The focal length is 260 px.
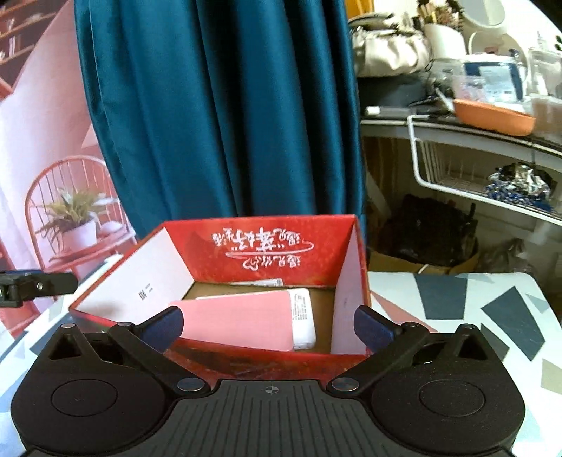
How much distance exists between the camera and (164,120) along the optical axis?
0.358 metres

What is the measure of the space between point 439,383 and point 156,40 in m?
0.456

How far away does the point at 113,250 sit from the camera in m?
0.868

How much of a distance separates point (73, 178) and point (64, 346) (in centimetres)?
91.8

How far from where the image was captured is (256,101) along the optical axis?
1.131ft

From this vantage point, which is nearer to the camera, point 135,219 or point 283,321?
point 283,321

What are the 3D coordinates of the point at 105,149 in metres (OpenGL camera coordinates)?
(-0.304, 0.179, -0.397)

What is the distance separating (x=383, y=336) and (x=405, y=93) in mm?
536

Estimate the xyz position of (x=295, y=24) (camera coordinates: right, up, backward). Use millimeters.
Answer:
(41, 339, -296)

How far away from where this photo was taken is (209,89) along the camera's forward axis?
0.339m

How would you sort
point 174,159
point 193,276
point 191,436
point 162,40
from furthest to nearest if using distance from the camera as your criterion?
point 193,276, point 174,159, point 162,40, point 191,436

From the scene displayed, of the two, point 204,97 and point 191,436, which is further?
point 204,97

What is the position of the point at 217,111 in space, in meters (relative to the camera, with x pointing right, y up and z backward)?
(-0.079, 0.207, -0.365)

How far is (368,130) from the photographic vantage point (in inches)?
17.01

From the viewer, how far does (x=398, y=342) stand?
2.90 inches

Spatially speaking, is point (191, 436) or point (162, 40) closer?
point (191, 436)

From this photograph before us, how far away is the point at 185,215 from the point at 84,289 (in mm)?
312

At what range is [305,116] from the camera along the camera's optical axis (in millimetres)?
380

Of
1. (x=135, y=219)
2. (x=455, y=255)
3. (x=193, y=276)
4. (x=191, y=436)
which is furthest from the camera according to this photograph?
(x=455, y=255)

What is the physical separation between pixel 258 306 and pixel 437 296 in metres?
0.271

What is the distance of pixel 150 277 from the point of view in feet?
1.168

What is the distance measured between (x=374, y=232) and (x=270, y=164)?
511 mm

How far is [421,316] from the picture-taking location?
313 mm
